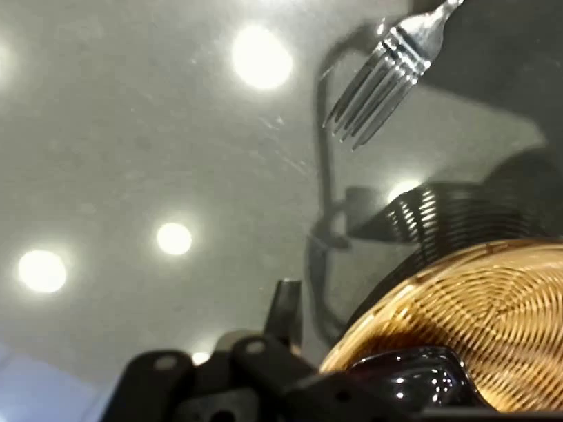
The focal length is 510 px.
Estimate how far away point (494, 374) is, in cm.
31.3
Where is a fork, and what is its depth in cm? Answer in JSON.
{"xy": [391, 72], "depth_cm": 24.5}
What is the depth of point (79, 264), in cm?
31.4
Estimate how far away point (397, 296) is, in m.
0.24
